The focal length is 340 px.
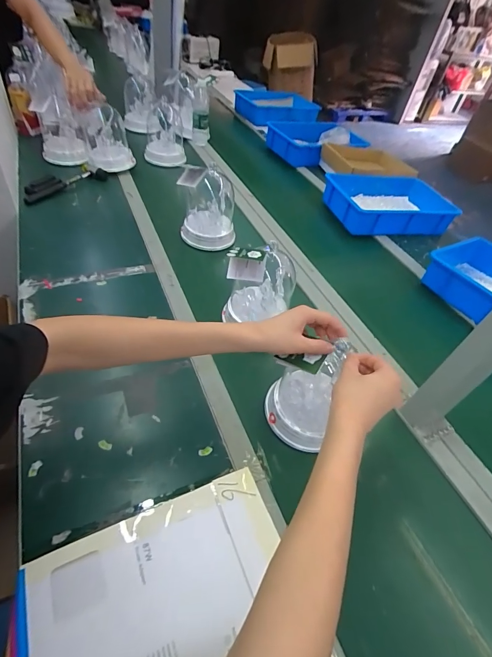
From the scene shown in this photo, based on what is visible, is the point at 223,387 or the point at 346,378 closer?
the point at 346,378

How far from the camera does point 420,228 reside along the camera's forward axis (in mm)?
1147

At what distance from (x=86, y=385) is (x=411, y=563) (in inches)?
23.55

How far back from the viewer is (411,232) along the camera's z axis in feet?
3.748

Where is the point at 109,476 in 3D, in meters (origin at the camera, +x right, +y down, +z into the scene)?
(-0.205, 0.222, 0.515)

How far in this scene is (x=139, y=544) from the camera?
45.9cm

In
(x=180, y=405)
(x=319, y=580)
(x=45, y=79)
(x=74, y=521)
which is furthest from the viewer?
(x=45, y=79)

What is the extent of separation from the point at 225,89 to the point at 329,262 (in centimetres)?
195.3

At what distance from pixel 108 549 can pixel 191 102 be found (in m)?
1.679

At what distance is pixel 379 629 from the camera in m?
0.453

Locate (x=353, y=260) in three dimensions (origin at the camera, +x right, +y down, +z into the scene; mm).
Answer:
(337, -213, 1073)

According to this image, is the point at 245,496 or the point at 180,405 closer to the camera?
the point at 245,496

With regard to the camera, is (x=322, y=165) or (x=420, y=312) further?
(x=322, y=165)

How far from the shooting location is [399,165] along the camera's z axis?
1.413 m

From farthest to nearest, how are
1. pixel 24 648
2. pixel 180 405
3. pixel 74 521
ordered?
pixel 180 405 → pixel 74 521 → pixel 24 648

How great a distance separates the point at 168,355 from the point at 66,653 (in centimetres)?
35.0

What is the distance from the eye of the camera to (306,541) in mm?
271

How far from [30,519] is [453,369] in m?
0.667

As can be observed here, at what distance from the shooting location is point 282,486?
0.549 meters

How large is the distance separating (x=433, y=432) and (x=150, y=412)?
520 mm

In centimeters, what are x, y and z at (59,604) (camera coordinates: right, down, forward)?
(-22.2, 32.8, 40.8)

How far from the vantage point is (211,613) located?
16.38 inches

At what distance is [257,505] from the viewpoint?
513mm
